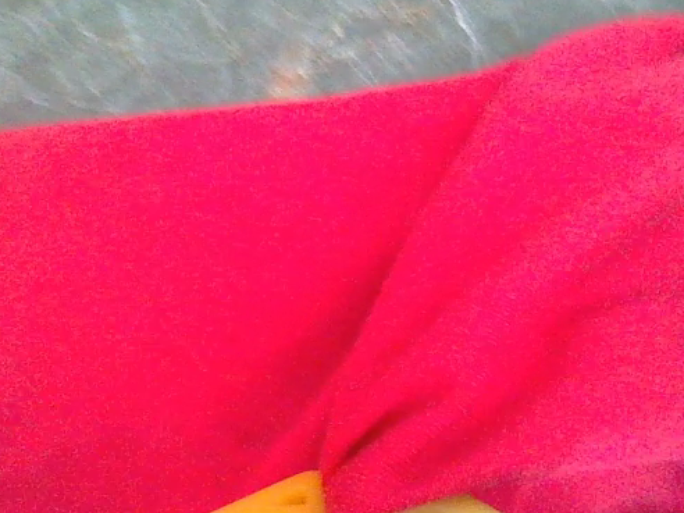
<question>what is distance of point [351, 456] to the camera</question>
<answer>Around 9.1cm</answer>
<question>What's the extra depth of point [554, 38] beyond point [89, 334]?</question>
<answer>Around 4.9cm</answer>
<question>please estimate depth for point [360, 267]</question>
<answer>Around 14.8cm</answer>
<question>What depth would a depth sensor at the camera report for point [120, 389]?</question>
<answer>Around 13.2cm</answer>
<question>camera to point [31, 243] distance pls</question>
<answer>Around 13.3cm</answer>
